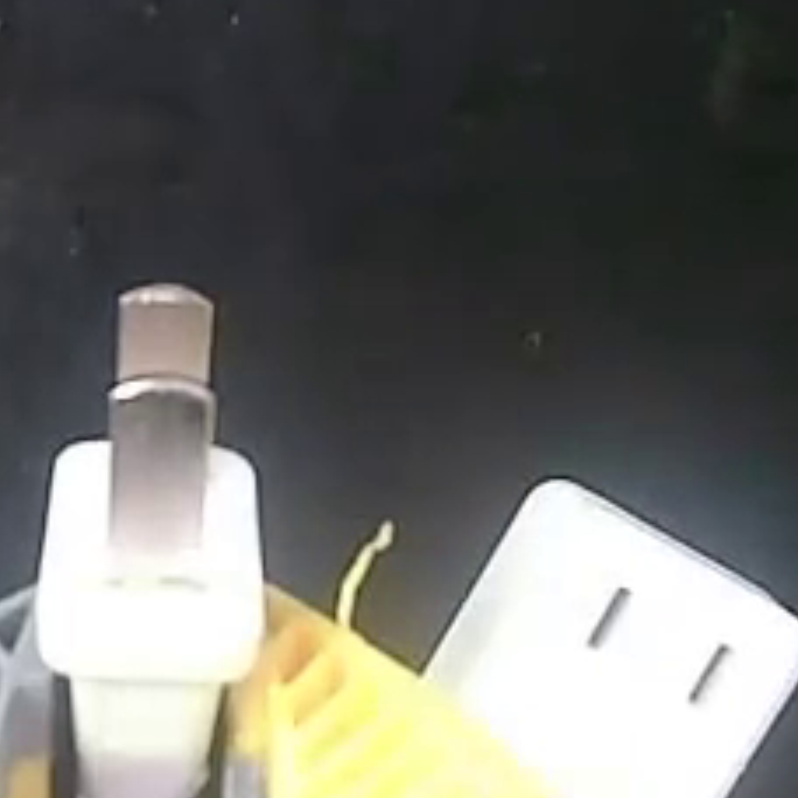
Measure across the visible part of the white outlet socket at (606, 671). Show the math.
True span ~ 3.3 cm
Opposite edges: (472, 587), (748, 760)
Apparent span = sqrt((748 - 472)**2 + (760 - 587)**2) = 326 px
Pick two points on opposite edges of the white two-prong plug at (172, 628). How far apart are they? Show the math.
True span ~ 1.6 cm
Opposite edges: (36, 628), (260, 628)
Apparent span = 260 - 36 = 224 px
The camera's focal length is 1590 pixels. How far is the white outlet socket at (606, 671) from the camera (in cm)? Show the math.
Depth = focal length * true span / apparent span = 1590 * 3.3 / 326 = 16.1 cm
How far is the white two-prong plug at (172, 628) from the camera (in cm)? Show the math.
Depth = focal length * true span / apparent span = 1590 * 1.6 / 224 = 11.4 cm
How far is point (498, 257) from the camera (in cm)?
18.3
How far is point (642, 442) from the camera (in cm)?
18.3
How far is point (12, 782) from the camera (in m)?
0.109
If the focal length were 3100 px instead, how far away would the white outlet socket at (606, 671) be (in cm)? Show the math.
Depth = focal length * true span / apparent span = 3100 * 3.3 / 326 = 31.4 cm
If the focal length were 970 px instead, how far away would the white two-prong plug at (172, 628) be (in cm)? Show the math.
Depth = focal length * true span / apparent span = 970 * 1.6 / 224 = 6.9 cm
